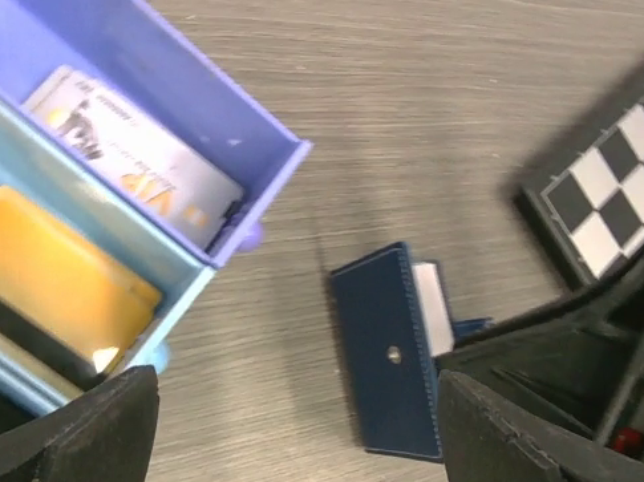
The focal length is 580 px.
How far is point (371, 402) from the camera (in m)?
0.31
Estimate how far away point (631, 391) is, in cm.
20.4
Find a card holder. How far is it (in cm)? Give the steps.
Position in the image: (397, 324)
Endpoints: (397, 243), (439, 460)
Size in pixels = sqrt((439 - 397)^2 + (460 - 243)^2) = 221 px
True size: about 10.6 cm
Depth = focal length * true size / size in pixels = 580 * 10.6 / 221 = 27.8 cm
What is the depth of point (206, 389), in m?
0.30
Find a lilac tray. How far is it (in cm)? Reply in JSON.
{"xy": [13, 32], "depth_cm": 28.3}
